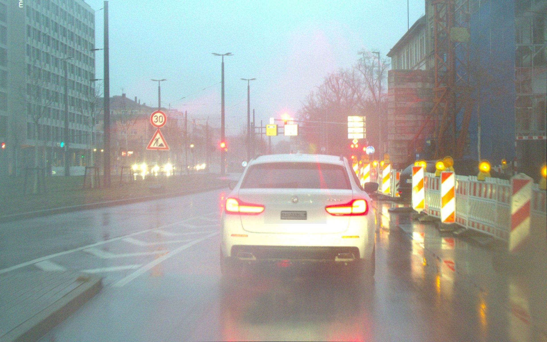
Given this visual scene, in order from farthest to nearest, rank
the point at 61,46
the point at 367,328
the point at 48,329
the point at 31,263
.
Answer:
the point at 61,46 > the point at 31,263 > the point at 367,328 > the point at 48,329

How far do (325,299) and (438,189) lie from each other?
13.6 meters

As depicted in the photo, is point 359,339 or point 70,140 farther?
point 70,140

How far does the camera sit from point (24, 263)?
41.0 ft

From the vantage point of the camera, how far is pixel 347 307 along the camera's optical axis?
10.3m

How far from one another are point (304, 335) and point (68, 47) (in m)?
24.7

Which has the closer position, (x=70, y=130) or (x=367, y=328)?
(x=367, y=328)

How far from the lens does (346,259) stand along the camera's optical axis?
1031cm

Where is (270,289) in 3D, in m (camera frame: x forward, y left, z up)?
(10.32, 0.01, -1.28)

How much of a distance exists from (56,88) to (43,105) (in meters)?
3.44

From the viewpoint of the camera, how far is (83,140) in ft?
110

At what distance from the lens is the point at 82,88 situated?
33378 mm

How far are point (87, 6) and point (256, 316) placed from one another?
966 inches

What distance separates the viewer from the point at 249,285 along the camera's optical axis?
10.4 meters

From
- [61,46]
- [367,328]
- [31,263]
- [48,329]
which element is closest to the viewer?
[48,329]

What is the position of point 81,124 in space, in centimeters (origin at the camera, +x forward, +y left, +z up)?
(3348, 654, 147)

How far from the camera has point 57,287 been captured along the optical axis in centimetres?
961

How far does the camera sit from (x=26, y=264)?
12.6 m

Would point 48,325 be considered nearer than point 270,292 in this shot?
Yes

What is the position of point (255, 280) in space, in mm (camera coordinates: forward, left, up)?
(10354, 169, -1185)

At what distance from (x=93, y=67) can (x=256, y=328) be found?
24418mm

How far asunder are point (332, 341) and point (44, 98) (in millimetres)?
28035

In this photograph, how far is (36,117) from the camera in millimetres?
33037
